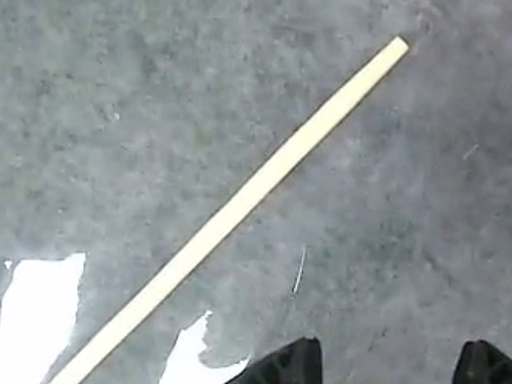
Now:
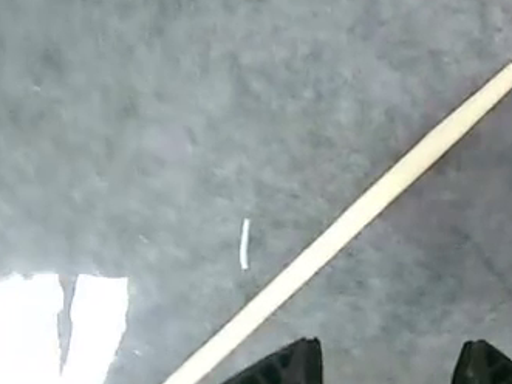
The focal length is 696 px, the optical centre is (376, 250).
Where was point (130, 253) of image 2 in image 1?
[50, 225]
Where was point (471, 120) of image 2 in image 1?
[364, 91]
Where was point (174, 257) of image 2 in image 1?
[89, 229]
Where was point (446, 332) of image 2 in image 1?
[352, 291]
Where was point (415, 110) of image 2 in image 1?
[311, 83]
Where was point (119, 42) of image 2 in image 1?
[28, 25]
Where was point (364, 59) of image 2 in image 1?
[261, 36]
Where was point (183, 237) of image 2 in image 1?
[97, 209]
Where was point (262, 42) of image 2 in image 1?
[164, 22]
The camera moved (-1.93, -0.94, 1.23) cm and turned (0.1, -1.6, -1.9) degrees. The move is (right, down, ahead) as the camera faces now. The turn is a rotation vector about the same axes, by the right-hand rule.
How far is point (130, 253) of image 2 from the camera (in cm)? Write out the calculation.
Match in image 1: (50, 225)
Lens distortion: small
With the camera's turn undone = (50, 225) rotated by (-0.1, 1.6, 1.9) degrees = (74, 216)
Disparity in x = 74 - 130 = -56 px
Pixels from centre = 74 - 376 = -302 px
Depth = (focal length * move right - pixels from centre * move ahead) / disparity = (696 * (-1.93) - (-302) * 1.23) / (-56) = (-1343.28 - (-371.46)) / (-56) = -971.82 / (-56) = 17.4 cm
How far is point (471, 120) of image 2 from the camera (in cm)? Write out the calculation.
Match in image 1: (364, 91)
Lens distortion: small
With the camera's turn undone = (364, 91) rotated by (-0.1, 1.6, 1.9) degrees = (389, 92)
Disparity in x = 389 - 471 = -82 px
Pixels from centre = 389 - 376 = 13 px
Depth = (focal length * move right - pixels from centre * move ahead) / disparity = (696 * (-1.93) - 13 * 1.23) / (-82) = (-1343.28 - 15.99) / (-82) = -1359.27 / (-82) = 16.6 cm
